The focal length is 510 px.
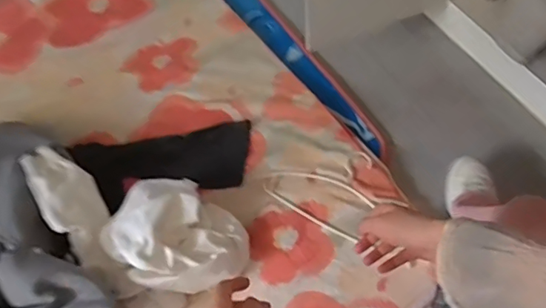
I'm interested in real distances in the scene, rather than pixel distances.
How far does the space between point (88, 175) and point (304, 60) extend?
634 mm

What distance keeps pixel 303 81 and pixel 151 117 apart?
0.41m

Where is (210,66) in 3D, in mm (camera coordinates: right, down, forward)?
(-168, -234, 1367)

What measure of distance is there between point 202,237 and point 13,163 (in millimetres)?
466

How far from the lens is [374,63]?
1301mm

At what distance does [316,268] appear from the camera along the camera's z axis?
1074 millimetres

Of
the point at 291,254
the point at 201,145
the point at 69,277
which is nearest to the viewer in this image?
the point at 69,277

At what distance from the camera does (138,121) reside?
1.31 m

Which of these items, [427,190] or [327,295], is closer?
[327,295]

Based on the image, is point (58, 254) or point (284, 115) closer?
point (58, 254)

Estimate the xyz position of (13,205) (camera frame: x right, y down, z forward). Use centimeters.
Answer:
(-53.9, 10.8, 107.3)

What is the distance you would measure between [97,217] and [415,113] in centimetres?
82.2

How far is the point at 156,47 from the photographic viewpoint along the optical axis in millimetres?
1404

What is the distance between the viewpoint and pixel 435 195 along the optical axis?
3.906ft

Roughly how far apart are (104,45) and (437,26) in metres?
0.95

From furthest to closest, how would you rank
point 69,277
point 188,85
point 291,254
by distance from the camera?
point 188,85 → point 291,254 → point 69,277

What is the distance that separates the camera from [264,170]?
119.0cm

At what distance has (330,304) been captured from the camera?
1014 millimetres

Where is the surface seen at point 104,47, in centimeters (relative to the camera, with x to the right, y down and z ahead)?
(-48.1, -30.5, 146.7)

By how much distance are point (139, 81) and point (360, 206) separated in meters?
0.68

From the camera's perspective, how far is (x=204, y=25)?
149.3cm

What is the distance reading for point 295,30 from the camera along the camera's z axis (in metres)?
1.46

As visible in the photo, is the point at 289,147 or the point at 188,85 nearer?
the point at 289,147
